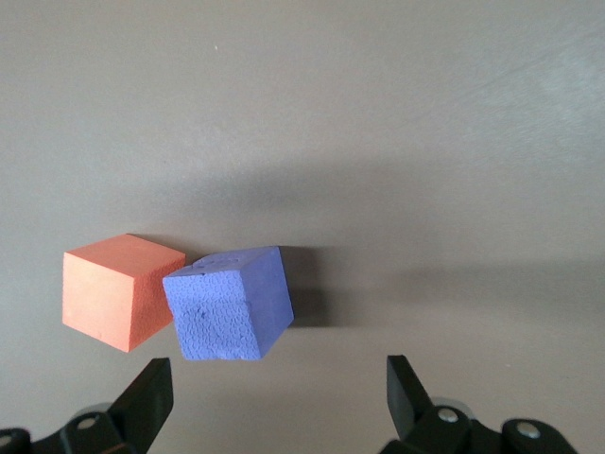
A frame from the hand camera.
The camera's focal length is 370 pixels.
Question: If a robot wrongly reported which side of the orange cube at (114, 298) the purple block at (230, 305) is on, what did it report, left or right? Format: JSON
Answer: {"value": "left"}

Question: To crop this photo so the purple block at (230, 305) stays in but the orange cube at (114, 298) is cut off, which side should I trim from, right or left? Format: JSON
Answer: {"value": "left"}

